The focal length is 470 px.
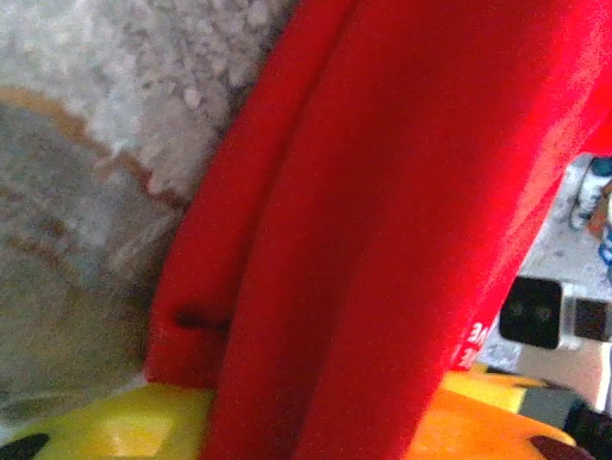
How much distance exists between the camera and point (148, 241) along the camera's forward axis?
0.07 meters

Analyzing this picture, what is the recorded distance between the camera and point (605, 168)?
0.46 m

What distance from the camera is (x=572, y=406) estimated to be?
24.1 centimetres

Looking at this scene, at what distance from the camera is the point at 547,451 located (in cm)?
6.2

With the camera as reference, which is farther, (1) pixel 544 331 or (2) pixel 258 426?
(1) pixel 544 331

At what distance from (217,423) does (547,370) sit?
268mm

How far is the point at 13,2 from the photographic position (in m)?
0.04

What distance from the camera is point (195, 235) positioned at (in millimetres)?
64

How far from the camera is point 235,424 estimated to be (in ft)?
0.20

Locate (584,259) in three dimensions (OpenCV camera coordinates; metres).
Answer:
(0.383, 0.040, 0.661)

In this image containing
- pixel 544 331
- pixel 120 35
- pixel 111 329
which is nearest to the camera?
pixel 120 35

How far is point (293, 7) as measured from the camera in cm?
6.2

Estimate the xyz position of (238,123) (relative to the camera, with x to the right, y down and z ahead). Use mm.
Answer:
(-9, -14, 62)

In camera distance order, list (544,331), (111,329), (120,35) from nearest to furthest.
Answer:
1. (120,35)
2. (111,329)
3. (544,331)

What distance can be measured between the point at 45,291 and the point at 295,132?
37 millimetres

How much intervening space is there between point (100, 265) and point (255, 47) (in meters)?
0.04

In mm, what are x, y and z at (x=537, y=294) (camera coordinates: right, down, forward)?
(136, 38, 283)

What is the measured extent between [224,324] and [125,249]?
0.02m

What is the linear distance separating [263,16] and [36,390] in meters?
0.06

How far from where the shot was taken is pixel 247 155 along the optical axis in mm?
62

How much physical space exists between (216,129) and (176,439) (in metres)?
0.04

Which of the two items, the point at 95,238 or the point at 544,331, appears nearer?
the point at 95,238
